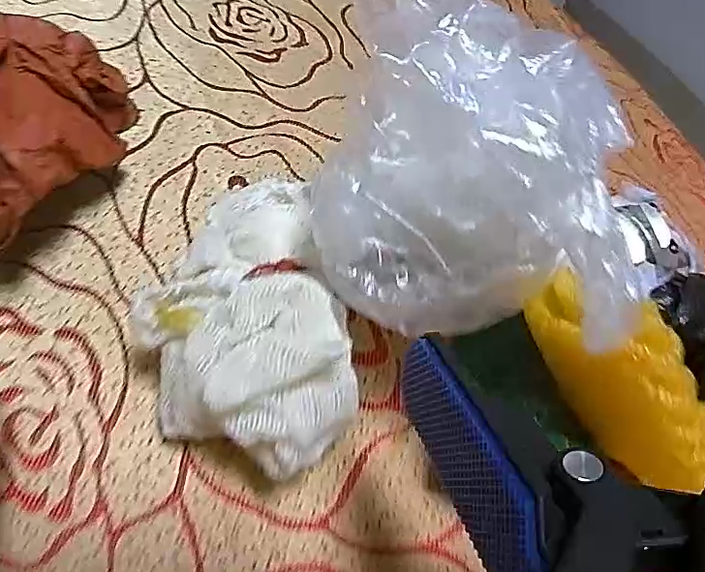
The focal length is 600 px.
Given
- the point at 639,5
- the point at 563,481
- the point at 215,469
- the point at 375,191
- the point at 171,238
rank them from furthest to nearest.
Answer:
1. the point at 639,5
2. the point at 171,238
3. the point at 215,469
4. the point at 375,191
5. the point at 563,481

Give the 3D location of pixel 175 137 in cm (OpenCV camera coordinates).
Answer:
(-6.5, -5.5, 21.1)

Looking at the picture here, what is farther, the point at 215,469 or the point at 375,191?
the point at 215,469

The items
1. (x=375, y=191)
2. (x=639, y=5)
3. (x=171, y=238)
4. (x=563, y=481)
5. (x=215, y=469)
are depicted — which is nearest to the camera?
(x=563, y=481)

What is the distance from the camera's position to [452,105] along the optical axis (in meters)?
0.11

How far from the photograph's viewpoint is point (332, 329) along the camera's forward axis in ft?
0.43

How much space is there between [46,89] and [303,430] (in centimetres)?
12.3

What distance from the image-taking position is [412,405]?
0.400ft

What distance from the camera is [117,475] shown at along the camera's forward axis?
138 mm

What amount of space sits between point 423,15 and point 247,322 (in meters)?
0.08

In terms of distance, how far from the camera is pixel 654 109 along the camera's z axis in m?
0.34

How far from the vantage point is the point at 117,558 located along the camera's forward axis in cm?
12.6

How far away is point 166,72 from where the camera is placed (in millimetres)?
231

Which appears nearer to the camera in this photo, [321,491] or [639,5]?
[321,491]

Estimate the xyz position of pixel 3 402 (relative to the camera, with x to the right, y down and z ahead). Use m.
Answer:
(-0.090, 0.034, 0.137)

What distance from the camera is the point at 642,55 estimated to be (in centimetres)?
199.9

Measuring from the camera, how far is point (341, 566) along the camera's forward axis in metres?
0.14

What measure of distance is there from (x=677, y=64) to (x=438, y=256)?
2294 millimetres

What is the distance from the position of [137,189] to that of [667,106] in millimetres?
2238

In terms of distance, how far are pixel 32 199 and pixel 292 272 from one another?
0.07 metres

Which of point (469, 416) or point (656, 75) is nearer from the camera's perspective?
point (469, 416)

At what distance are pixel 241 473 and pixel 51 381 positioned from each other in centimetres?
5.7

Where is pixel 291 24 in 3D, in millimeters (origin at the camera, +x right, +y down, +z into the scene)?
(-27, -131, 279)
